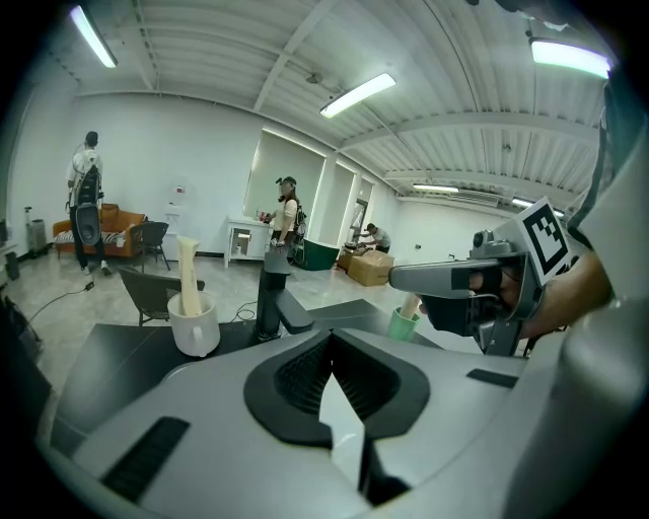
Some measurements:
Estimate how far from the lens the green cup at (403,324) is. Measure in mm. 337 mm or so.
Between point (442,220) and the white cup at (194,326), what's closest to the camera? The white cup at (194,326) is closest.
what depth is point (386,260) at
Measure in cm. Looks like 326.2 cm.
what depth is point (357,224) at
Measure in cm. 462.3 cm, roughly.
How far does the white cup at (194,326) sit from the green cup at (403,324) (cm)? About 42.8 cm, straight-line.
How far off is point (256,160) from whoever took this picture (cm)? I'd say 243.6 cm.
